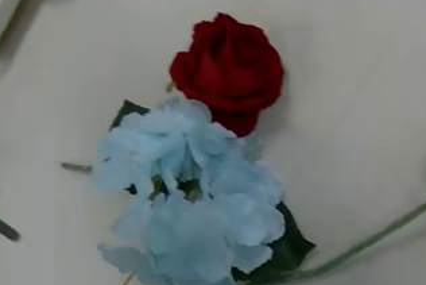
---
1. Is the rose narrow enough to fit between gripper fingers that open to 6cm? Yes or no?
no
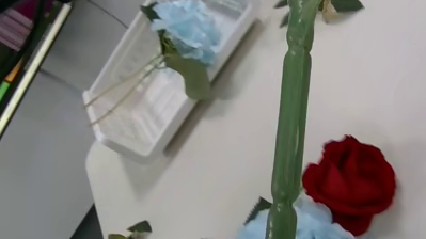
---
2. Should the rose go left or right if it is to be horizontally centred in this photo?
left
